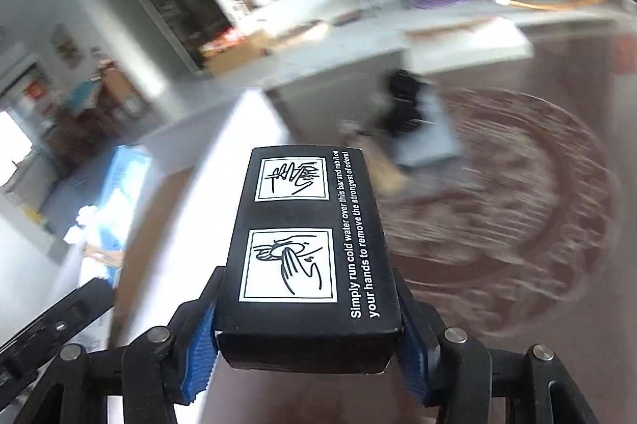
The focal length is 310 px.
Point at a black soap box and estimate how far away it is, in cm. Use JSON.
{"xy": [309, 300], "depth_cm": 9.4}
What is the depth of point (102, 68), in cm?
347.1
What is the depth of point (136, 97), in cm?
369.9
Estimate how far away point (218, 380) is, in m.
0.27
